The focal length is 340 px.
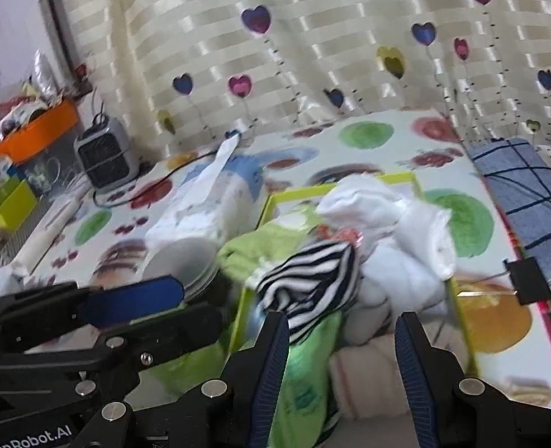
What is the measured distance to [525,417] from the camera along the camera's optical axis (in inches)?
2.26

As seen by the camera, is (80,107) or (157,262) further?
(80,107)

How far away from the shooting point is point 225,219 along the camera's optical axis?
317 millimetres

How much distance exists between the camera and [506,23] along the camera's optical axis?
0.493m

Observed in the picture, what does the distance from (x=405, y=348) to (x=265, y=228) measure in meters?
0.198

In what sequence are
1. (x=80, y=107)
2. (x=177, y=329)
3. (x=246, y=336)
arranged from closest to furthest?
(x=177, y=329)
(x=246, y=336)
(x=80, y=107)

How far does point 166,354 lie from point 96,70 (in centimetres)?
73.8

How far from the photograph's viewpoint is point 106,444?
0.186 feet

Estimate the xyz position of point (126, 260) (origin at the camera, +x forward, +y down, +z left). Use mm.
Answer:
(422, 46, 197)

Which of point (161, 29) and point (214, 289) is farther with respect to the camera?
point (161, 29)

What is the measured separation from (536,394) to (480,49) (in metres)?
0.671

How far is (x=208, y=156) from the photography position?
0.618 meters

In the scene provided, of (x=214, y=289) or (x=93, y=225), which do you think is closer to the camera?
(x=214, y=289)

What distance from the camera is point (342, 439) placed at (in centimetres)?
17.7

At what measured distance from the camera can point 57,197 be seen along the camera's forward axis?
799 mm

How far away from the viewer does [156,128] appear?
761mm

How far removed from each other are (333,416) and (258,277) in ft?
0.360

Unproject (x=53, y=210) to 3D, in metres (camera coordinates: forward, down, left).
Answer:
(0.732, -0.038, 0.563)

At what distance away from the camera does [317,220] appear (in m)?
0.298

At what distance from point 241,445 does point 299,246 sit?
179 mm

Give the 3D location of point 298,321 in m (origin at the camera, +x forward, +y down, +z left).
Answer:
(0.189, 0.055, -0.012)

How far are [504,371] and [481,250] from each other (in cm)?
12.0

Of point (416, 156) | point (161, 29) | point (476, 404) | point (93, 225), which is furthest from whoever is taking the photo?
point (161, 29)
